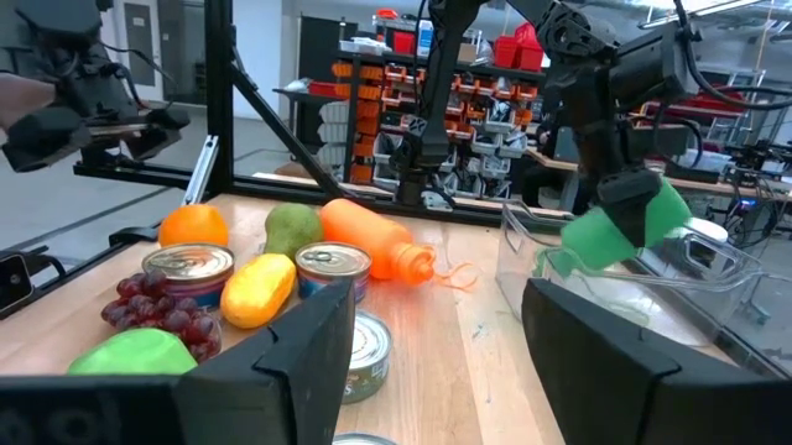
1. would 10 centimetres of forward travel leave the gripper short of the can seen at 328,261
Answer yes or no.
yes
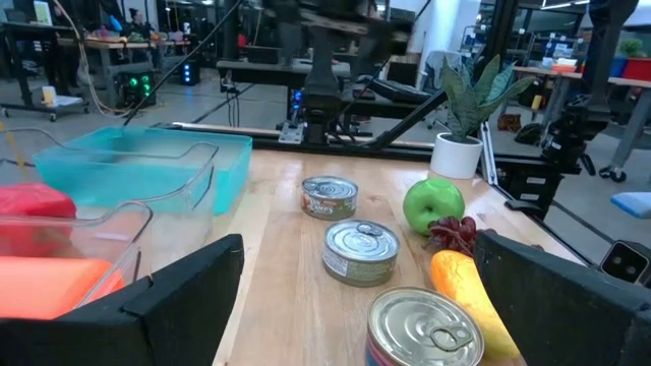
2. would 50 centimetres of forward travel leave the gripper short of the apple seen at 432,202
Answer yes or no.
no
